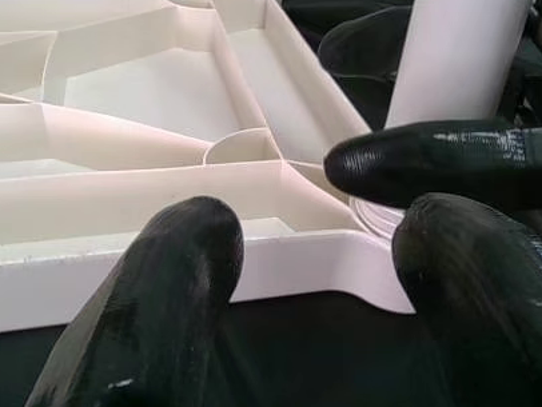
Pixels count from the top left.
Prompt: Guess how far the point at x=509, y=336 is from the lens. Report lengths in m.
Response: 0.064

Prompt: What distance is the point at x=339, y=320 from the camera at, in m?
Response: 0.209

Prompt: I'm wondering how far the point at x=509, y=336 is from the point at x=122, y=4. Report lengths in m.
Response: 0.360

